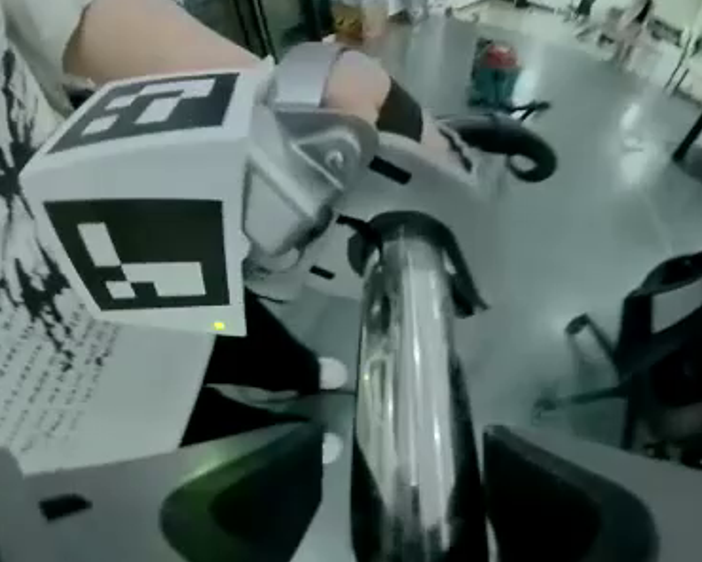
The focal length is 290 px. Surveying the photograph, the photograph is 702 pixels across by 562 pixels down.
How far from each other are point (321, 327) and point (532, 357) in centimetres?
85.6

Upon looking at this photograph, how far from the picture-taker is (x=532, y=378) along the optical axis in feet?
2.990

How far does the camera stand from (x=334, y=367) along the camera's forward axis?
42.10 inches

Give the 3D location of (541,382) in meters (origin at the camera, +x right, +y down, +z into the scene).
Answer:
(0.708, 0.390, 0.896)

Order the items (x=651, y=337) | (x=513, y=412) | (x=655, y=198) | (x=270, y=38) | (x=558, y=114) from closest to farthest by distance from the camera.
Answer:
(x=651, y=337), (x=513, y=412), (x=655, y=198), (x=558, y=114), (x=270, y=38)

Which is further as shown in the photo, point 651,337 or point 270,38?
point 270,38

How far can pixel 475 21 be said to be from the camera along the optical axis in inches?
127.10

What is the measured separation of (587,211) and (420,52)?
99.20 inches

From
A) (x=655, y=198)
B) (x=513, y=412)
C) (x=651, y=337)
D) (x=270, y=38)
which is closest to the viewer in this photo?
(x=651, y=337)

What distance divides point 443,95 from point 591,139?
1.200 metres

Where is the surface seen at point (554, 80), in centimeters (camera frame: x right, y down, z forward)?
(193.9, -203.7, 205.7)

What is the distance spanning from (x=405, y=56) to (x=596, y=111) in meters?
1.953

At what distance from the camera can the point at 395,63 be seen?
7.853ft

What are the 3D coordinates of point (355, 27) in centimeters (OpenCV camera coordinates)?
(-5.3, -285.7, 264.8)

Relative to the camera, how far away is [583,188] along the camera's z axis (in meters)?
1.323

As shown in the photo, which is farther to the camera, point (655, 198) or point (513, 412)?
point (655, 198)

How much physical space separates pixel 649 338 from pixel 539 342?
565 mm

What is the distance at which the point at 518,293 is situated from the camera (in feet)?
3.566

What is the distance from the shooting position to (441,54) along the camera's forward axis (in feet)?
8.105

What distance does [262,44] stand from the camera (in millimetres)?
2336

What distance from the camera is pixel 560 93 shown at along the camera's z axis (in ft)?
6.263

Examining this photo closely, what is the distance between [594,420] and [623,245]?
0.956 metres

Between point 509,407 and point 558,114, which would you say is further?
point 558,114
